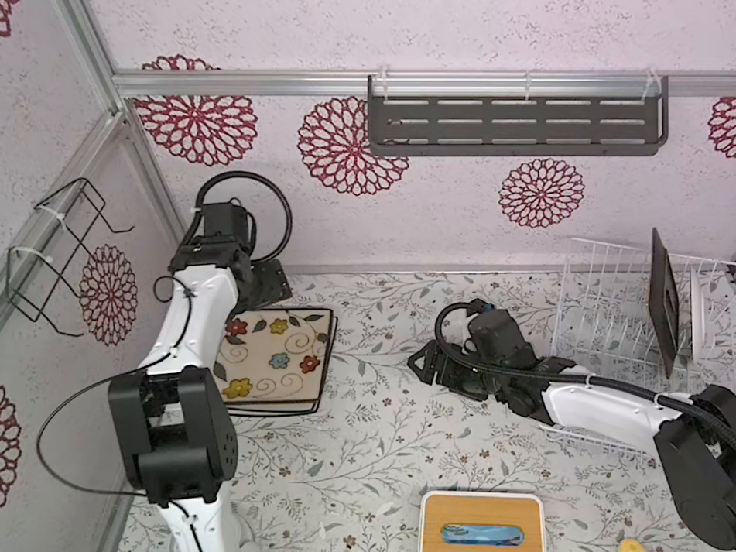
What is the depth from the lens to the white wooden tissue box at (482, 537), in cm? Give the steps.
Real size ≈ 18.5 cm
Opposite edges: (417, 537), (547, 537)
Size in pixels = 547 − 417 = 130 px
Focal length ≈ 580 px
Distance = focal length × real size / size in pixels = 580 × 18.5 / 130 = 82.5 cm
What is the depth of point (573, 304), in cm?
118.0
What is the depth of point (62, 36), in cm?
85.2
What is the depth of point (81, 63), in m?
0.89
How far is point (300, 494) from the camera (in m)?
0.93
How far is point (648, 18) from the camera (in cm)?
88.4
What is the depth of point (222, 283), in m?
0.68
